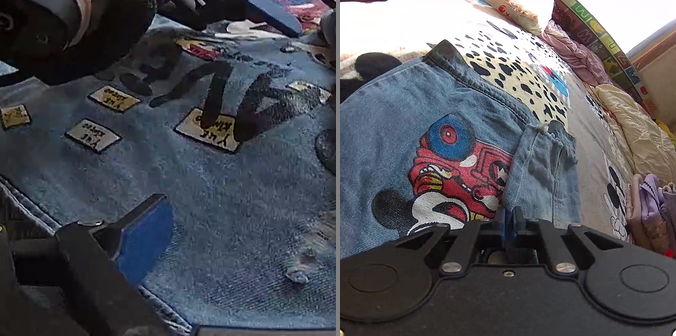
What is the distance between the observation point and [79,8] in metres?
0.134

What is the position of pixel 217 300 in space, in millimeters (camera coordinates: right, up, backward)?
(13, -41, -137)

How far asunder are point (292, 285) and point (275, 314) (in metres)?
0.012

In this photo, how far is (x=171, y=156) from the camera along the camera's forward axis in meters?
0.192

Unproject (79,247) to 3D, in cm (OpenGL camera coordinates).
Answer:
(-1.8, -1.6, -9.0)

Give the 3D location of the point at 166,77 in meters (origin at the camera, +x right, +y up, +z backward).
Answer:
(-0.001, 0.047, -0.239)

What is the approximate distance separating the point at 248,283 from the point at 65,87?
163 millimetres

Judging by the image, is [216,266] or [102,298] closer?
[102,298]

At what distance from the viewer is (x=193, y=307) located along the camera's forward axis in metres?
0.135

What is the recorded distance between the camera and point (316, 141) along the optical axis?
17.7 cm

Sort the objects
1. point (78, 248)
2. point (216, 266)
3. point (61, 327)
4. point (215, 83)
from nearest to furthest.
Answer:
point (61, 327) < point (78, 248) < point (216, 266) < point (215, 83)

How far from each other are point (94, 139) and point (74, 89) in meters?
0.050

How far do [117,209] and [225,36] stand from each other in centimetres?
15.5

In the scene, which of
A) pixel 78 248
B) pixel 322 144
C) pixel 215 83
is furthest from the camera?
pixel 215 83

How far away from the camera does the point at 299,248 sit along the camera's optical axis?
0.145m

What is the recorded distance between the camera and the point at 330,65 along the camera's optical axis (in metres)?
0.229

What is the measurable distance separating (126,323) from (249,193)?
0.357 feet

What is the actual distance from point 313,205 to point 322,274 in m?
0.028

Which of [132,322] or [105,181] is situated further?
[105,181]

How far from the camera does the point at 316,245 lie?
145 millimetres

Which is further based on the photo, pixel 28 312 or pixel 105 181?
pixel 105 181

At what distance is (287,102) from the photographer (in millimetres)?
194

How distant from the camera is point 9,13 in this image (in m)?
0.129
